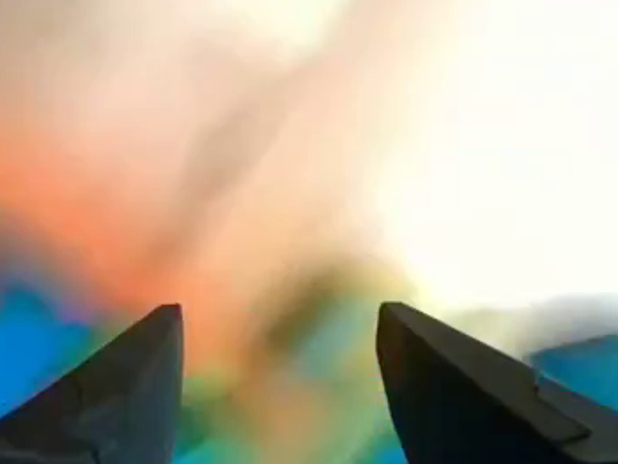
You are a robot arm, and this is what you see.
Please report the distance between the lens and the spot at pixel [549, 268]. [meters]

Around 0.348 m

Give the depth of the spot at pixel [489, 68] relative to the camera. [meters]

Around 0.232 m

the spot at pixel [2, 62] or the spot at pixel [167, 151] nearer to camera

The spot at pixel [2, 62]

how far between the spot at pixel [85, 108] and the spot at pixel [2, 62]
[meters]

Around 0.025 m

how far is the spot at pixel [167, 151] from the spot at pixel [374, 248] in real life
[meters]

Around 0.112 m

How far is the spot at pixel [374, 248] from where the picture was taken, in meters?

Around 0.254 m

